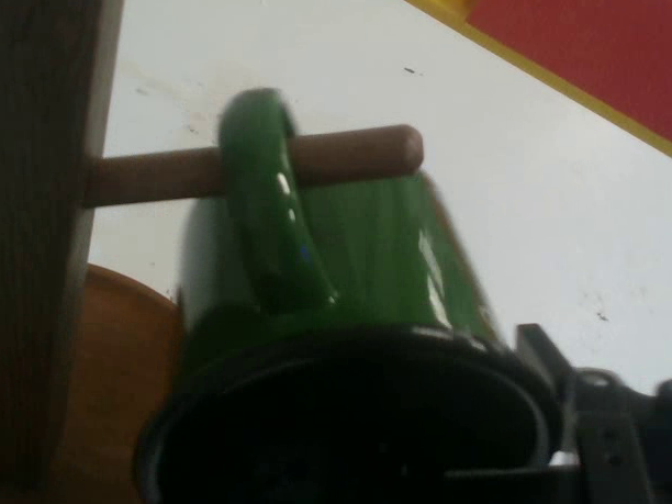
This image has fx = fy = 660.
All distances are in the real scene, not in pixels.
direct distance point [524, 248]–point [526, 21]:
17.7 in
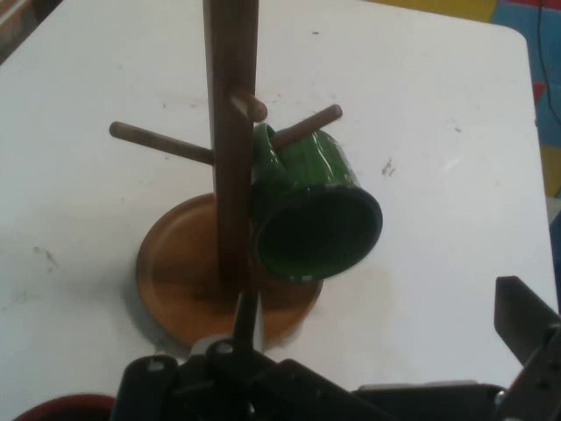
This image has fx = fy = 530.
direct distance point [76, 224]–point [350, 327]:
9.8 in
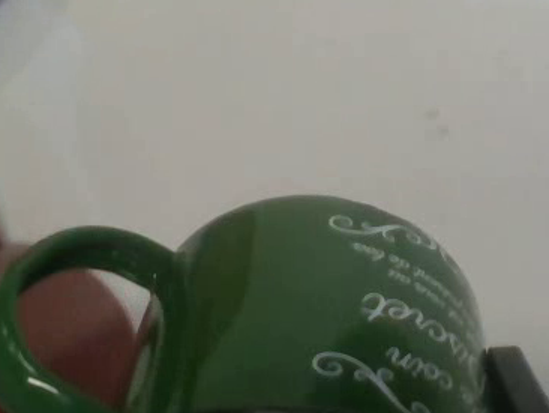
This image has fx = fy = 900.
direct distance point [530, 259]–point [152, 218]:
5.0 in
